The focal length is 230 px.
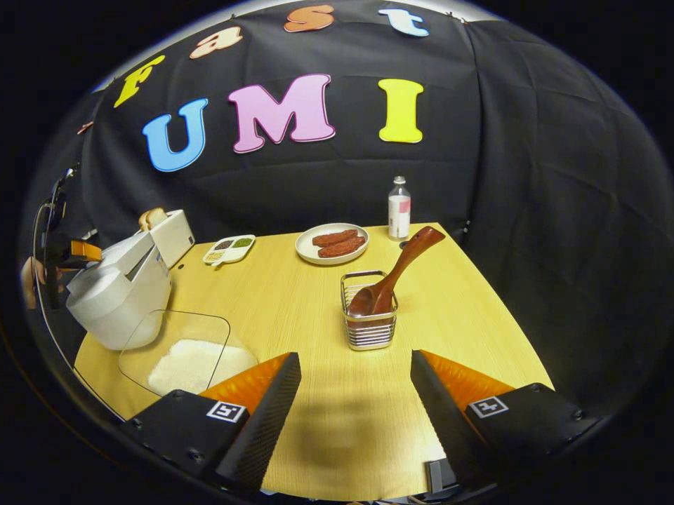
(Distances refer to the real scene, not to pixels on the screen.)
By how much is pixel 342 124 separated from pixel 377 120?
12.4 cm

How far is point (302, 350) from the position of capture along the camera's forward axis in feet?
1.090

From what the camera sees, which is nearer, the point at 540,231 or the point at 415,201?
the point at 540,231

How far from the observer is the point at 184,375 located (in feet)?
0.864

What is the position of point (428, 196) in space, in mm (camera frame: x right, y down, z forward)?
(368, -264, 839)

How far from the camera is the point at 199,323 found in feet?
1.286

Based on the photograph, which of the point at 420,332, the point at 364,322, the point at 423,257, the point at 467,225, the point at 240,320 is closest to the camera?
the point at 364,322

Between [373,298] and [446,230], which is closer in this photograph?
[373,298]

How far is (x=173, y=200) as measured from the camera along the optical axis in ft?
2.389

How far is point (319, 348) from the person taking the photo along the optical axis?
1.094 feet

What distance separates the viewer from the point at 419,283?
452 mm

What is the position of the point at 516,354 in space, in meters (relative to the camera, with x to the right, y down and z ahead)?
(0.288, 0.188, 0.242)

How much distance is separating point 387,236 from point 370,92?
1.898ft

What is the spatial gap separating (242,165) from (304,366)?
0.735m

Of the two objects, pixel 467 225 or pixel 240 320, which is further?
pixel 467 225

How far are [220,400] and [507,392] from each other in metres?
0.131

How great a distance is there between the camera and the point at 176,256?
644 mm

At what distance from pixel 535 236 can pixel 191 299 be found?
1111 mm

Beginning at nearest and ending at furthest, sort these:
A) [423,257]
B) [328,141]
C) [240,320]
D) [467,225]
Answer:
[240,320], [423,257], [328,141], [467,225]

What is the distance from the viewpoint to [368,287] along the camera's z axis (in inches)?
12.26

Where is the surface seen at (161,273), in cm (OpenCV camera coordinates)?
(-43.6, 5.5, 43.2)

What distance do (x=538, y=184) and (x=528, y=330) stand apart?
660mm

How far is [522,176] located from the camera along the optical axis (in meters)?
0.573
